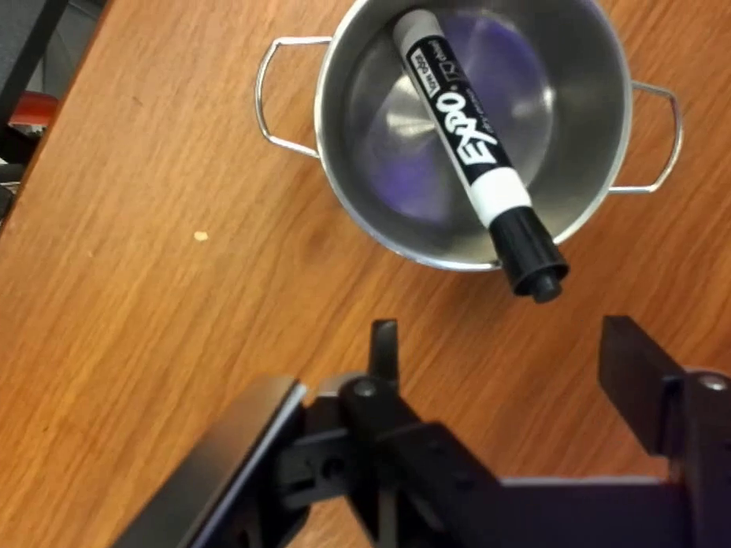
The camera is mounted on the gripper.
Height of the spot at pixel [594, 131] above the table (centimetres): 5.0
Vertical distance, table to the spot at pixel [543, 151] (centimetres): 1.8
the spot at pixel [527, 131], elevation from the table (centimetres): 1.5
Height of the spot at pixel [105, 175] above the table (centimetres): 0.0
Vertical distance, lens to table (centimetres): 25.0
